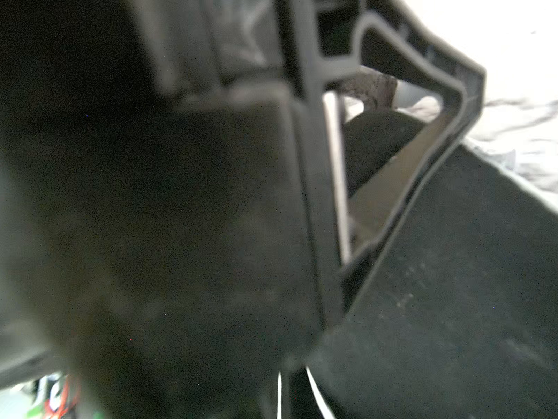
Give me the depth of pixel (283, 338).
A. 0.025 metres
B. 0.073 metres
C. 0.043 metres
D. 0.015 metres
C
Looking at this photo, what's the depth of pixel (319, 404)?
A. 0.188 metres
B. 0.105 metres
B
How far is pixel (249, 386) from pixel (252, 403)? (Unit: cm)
0.4 centimetres.
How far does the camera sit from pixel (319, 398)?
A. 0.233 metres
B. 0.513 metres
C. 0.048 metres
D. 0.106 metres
D
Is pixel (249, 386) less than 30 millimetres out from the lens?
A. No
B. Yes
A
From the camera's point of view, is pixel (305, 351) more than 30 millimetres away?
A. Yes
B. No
A
